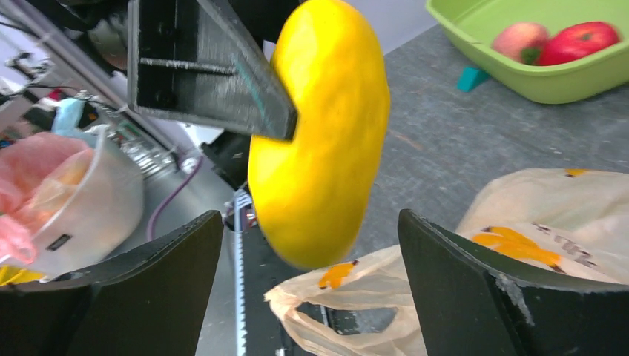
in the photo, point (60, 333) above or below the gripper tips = below
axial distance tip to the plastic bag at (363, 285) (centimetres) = 3
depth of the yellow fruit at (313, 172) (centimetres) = 12
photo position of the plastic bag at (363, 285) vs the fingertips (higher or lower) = lower
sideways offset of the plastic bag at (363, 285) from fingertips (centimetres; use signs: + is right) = 5
